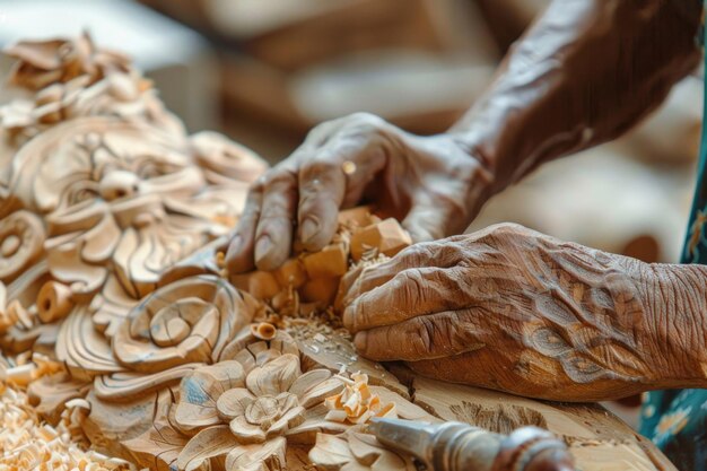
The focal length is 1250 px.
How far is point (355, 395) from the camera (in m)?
0.65
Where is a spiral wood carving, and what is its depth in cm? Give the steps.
Pixel: (181, 324)
Endpoints: (115, 352), (243, 298)
Size in pixels = √((243 − 115)² + (352 − 298)²) = 139 px
Physical size ≈ 8.4 cm
Distance = focal length × physical size ÷ size in pixels = 1250 × 8.4 ÷ 139 = 75.5 cm
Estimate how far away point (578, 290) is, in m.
0.65
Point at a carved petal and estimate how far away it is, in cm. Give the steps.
Pixel: (206, 394)
Endpoints: (179, 426), (233, 362)
Size in pixels = √((233 − 179)² + (426 − 362)²) = 84 px
Physical size ≈ 4.7 cm
Distance = focal length × physical size ÷ size in pixels = 1250 × 4.7 ÷ 84 = 69.9 cm
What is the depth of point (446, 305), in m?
0.66
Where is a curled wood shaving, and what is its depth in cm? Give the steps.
Pixel: (357, 402)
Endpoints: (324, 401), (394, 406)
Size in pixels = √((394 − 324)² + (406 − 401)²) = 70 px
Physical size ≈ 3.7 cm
Distance = focal length × physical size ÷ size in pixels = 1250 × 3.7 ÷ 70 = 66.1 cm
